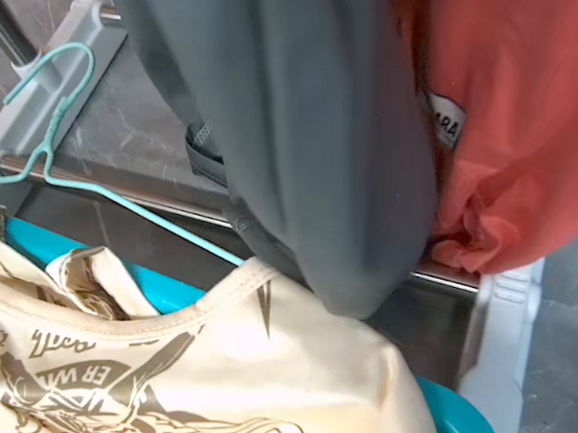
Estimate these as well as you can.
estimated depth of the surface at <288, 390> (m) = 0.21
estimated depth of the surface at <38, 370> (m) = 0.23
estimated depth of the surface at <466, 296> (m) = 0.29
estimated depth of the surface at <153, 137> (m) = 0.45
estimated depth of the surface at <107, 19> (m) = 0.48
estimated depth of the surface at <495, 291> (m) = 0.28
